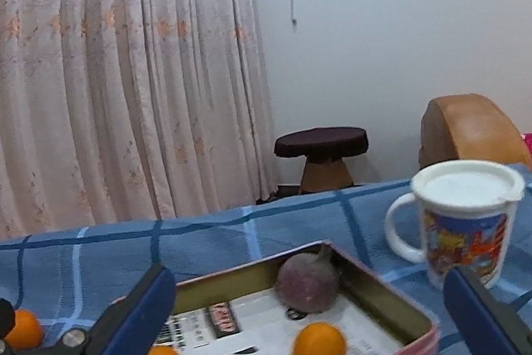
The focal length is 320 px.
Depth-wise, of the stool at pixel <324, 147> and the purple fruit at pixel <309, 281>, the nearer is the purple fruit.
The picture puts the pink tin box at pixel <227, 317> at a depth of 25.7 cm.
The real-world width of the purple fruit at pixel <309, 281> is close to 5.4 cm.
